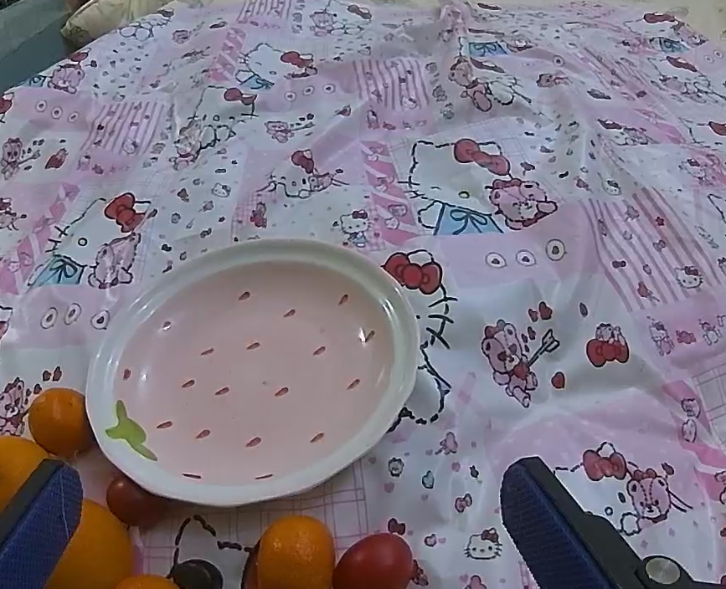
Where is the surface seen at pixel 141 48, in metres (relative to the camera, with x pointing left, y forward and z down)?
(0.317, 0.657, -0.373)

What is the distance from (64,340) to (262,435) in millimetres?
170

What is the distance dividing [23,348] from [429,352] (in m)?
0.286

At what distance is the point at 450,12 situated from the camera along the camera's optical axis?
0.594m

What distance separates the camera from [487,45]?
0.604 m

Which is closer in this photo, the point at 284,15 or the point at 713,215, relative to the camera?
the point at 713,215

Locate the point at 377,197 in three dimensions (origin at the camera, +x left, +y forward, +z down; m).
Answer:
(-0.012, 0.418, -0.079)

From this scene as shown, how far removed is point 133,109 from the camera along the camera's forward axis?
0.564 meters

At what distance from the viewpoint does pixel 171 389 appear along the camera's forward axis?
0.305 meters

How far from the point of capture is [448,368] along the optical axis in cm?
29.4

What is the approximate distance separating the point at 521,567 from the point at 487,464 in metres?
0.063

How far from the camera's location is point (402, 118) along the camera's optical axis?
513mm

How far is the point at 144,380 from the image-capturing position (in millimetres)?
305

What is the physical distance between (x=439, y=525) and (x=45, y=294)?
0.332 m

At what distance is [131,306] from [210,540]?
0.175 m

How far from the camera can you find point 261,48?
2.131ft

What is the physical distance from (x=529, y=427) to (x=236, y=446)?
0.541ft

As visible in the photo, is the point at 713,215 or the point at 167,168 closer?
the point at 713,215

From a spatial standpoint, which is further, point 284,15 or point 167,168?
point 284,15

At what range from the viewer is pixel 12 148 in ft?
1.583

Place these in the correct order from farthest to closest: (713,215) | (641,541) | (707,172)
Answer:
(707,172) > (713,215) > (641,541)

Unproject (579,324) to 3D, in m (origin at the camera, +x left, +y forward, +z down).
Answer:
(-0.139, 0.310, 0.017)

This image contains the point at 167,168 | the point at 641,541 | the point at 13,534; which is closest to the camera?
the point at 13,534
